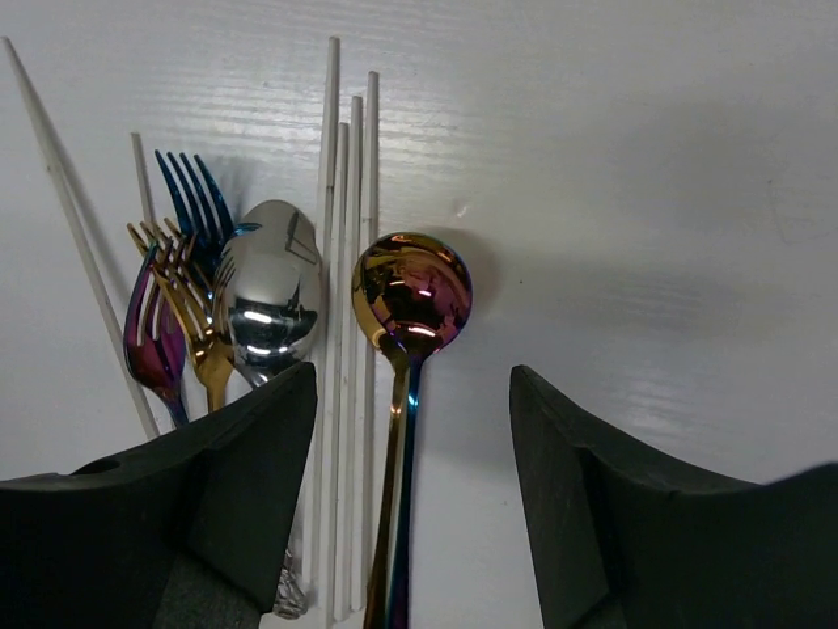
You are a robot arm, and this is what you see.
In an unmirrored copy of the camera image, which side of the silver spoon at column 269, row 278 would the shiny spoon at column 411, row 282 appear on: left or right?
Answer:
right
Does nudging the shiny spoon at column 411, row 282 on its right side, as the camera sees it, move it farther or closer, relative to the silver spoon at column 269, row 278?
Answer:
closer
